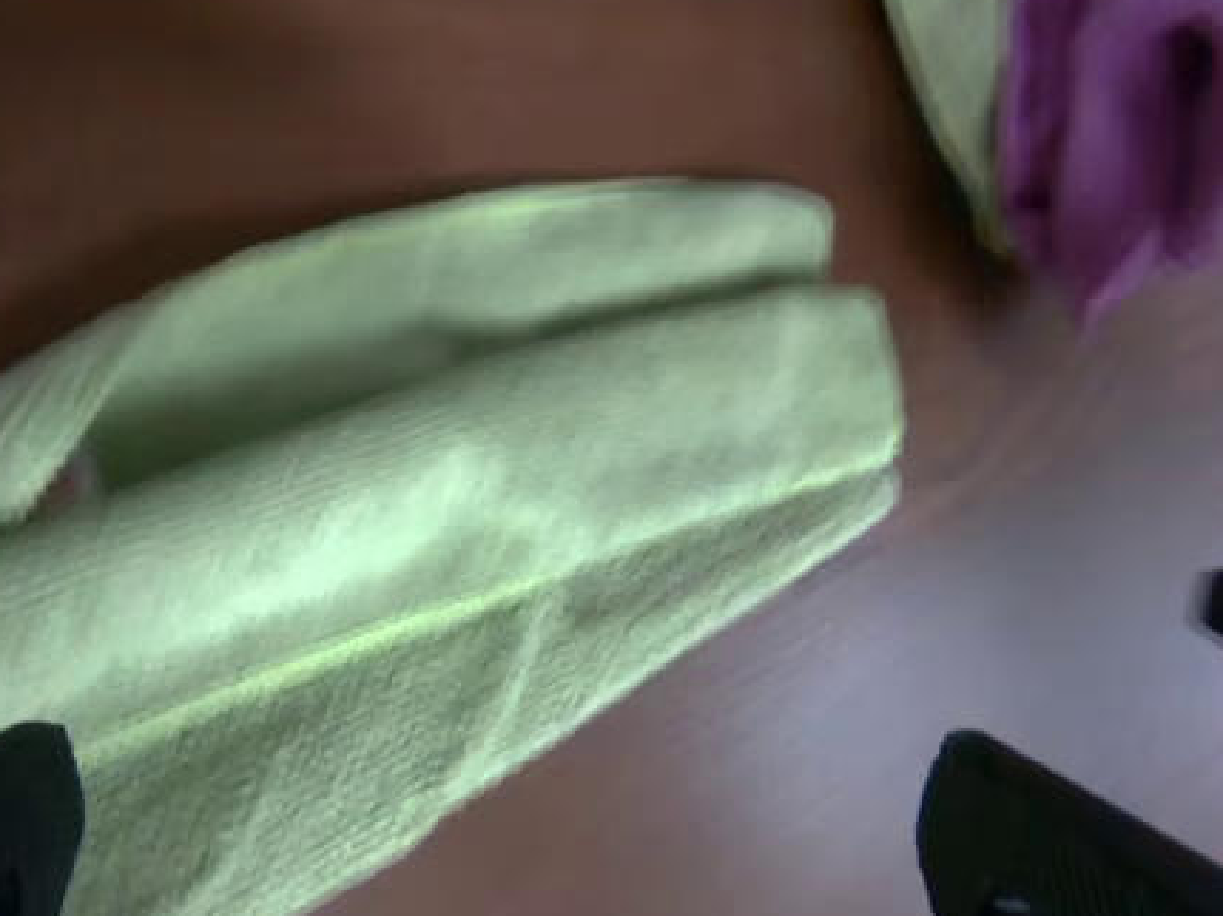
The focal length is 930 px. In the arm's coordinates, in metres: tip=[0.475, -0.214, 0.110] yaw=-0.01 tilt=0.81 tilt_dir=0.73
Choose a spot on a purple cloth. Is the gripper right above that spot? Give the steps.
Purple cloth: at (1156, 15)
Going straight down, the gripper lands at: (186, 655)
Offset right in the picture ≈ 0.283 m
Offset up in the picture ≈ 0.185 m
Picture right, in the arm's axes = (cos(yaw), sin(yaw)) = (cos(-0.01), sin(-0.01)) = (1.000, -0.010)
Picture up, in the arm's axes = (-sin(yaw), cos(yaw)) = (0.010, 1.000)
Move = offset right * picture right + offset up * picture up = 0.283 * (1.000, -0.010) + 0.185 * (0.010, 1.000) = (0.285, 0.182) m
Goal = tip + move = (0.475, -0.214) + (0.285, 0.182) = (0.760, -0.032) m
Distance to move = sqrt(0.285^2 + 0.182^2) = 0.338 m
Lined up (within 0.02 m)? 0.338 >= 0.02, so no
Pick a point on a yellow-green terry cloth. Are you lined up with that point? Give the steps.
Yellow-green terry cloth: at (487, 433)
Going straight down, the gripper lands at: (186, 655)
Offset right in the picture ≈ 0.066 m
Offset up in the picture ≈ 0.044 m
Picture right, in the arm's axes = (cos(yaw), sin(yaw)) = (cos(-0.01), sin(-0.01)) = (1.000, -0.010)
Picture up, in the arm's axes = (-sin(yaw), cos(yaw)) = (0.010, 1.000)
Move = offset right * picture right + offset up * picture up = 0.066 * (1.000, -0.010) + 0.044 * (0.010, 1.000) = (0.066, 0.043) m
Goal = tip + move = (0.475, -0.214) + (0.066, 0.043) = (0.541, -0.171) m
Distance to move = sqrt(0.066^2 + 0.043^2) = 0.079 m
Lined up (within 0.02 m)? 0.079 >= 0.02, so no
